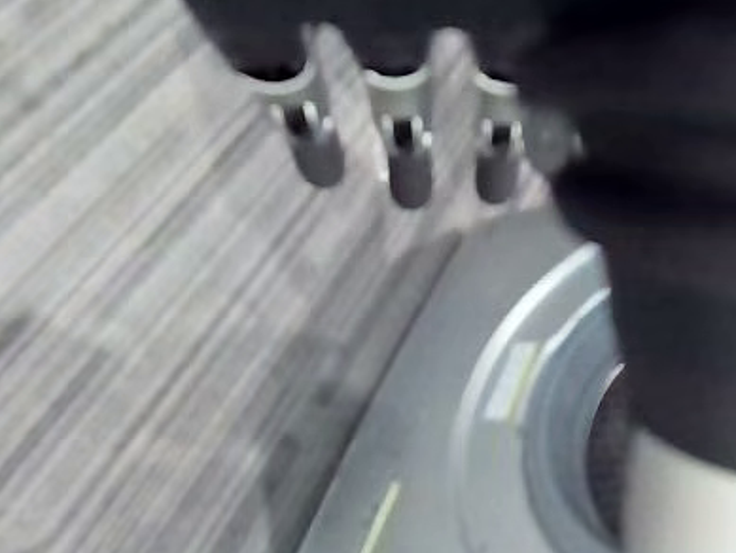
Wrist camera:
Farther one, the spot at pixel column 133, row 455 or the spot at pixel column 315, row 364? The spot at pixel column 315, row 364
Give an estimate of the distance between the spot at pixel column 248, row 463 and the spot at pixel column 148, row 82. 420 millimetres
From this vantage point, how far off is the spot at pixel column 248, row 463? 655 millimetres
Tell me the distance from the camera to the spot at pixel column 148, row 82. 638 millimetres
what depth is the spot at pixel column 719, row 184 at 49 millimetres
Please report the distance between the lens and the spot at pixel column 69, row 71. 599 millimetres
Is it more than 2000 millimetres from the camera to the spot at pixel column 320, row 321? (Y/N) N
